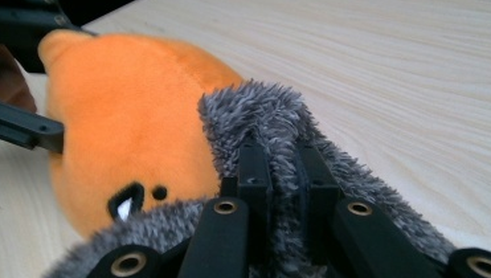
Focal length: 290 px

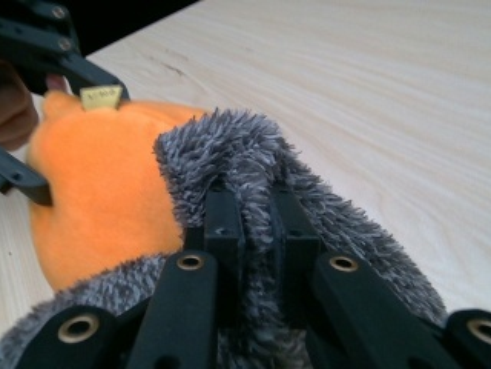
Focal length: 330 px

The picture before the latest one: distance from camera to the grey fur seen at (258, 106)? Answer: 134 millimetres
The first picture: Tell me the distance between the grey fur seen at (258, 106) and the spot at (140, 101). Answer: 61 millimetres
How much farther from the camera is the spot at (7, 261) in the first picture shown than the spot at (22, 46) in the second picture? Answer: 48 millimetres
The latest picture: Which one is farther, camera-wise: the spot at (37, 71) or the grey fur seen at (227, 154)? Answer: The spot at (37, 71)
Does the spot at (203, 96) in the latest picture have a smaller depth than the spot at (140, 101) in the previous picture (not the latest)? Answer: No
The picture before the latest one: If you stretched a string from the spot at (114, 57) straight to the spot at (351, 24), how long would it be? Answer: 276 millimetres
